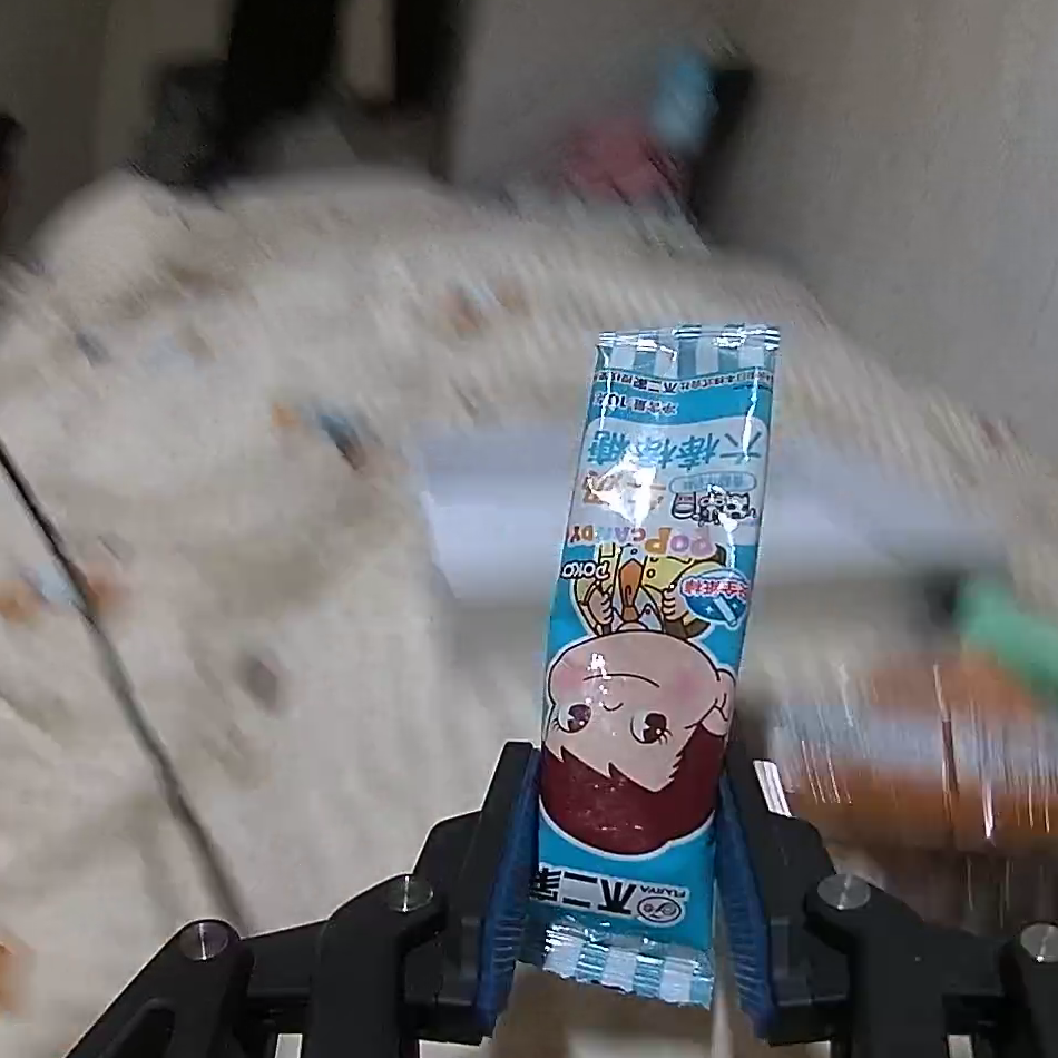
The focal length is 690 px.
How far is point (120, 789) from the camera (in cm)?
20.4
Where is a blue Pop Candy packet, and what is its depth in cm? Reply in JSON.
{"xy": [663, 568], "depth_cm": 12.0}
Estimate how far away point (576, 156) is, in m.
1.408
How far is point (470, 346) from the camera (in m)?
0.493
